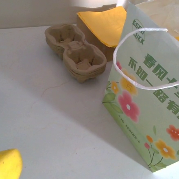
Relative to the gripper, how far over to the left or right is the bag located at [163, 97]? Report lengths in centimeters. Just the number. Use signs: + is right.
9.3
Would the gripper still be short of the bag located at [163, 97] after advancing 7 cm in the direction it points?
yes
